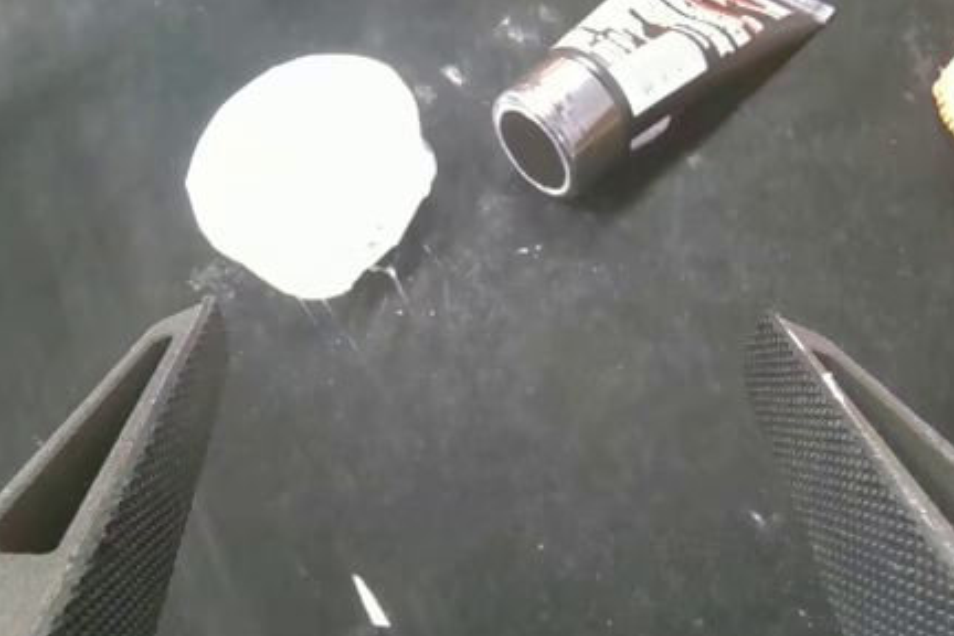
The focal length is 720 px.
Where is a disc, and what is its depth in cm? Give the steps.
Position in the image: (310, 171)
Edge pixels: (248, 268), (381, 62)
Apparent span = sqrt((381 - 248)^2 + (268 - 62)^2) = 245 px
Actual span: about 10.6 cm
Distance from the camera = focal length * actual span / apparent span = 720 * 10.6 / 245 = 31.2 cm
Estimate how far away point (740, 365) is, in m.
0.247
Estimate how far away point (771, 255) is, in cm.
25.7
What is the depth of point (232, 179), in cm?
31.1
